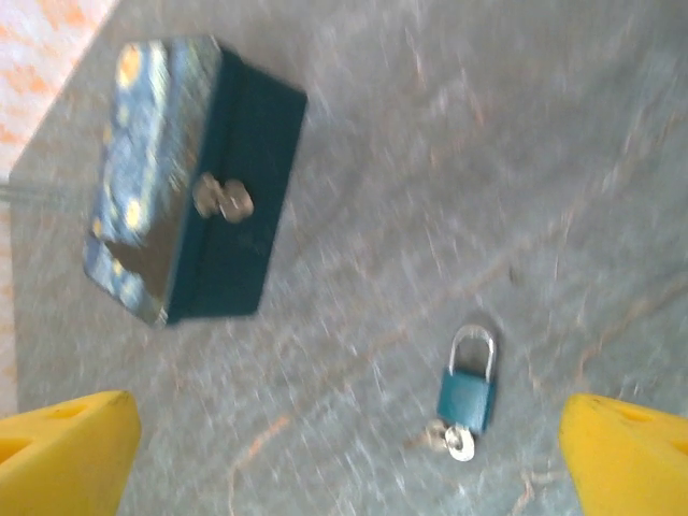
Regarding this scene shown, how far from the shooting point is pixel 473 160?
0.702ft

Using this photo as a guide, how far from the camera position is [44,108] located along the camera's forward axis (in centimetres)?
63.6

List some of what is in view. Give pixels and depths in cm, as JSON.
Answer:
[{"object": "box", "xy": [161, 183], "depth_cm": 25.6}, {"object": "padlock", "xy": [469, 398], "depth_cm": 19.8}]

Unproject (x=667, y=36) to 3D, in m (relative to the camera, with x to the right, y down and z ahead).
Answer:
(0.128, -0.088, 0.168)

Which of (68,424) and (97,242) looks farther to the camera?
(97,242)

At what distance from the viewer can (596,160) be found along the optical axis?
0.180m

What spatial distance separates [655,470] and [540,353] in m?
0.128

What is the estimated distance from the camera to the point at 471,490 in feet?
0.666

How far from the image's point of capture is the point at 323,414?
26.3cm

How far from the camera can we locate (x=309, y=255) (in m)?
0.279

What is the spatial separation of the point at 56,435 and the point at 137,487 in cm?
40.6

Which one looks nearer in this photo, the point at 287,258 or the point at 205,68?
the point at 205,68

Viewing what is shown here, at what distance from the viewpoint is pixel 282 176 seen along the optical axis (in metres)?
0.288

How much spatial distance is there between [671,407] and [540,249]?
77 millimetres

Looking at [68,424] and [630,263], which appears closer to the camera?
[68,424]

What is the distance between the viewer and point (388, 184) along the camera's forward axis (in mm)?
245

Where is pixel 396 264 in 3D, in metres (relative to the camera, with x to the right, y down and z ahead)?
(0.027, 0.006, 0.238)

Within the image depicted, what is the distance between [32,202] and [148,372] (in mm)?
435
